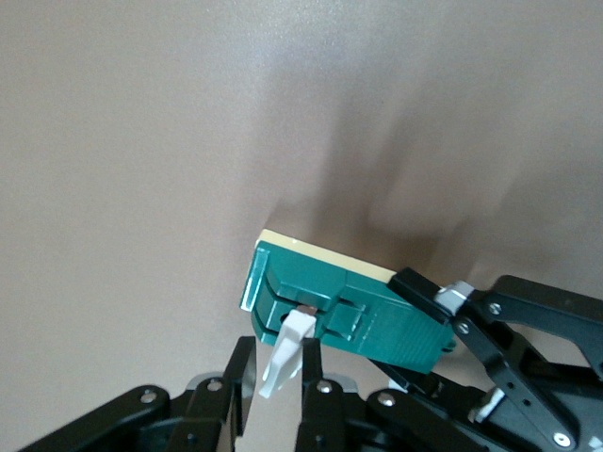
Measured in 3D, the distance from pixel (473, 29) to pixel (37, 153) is 244 mm.
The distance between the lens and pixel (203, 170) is 206 mm.
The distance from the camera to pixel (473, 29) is 167 mm.
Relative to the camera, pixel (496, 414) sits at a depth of 175 mm.
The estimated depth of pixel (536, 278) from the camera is 208 mm.
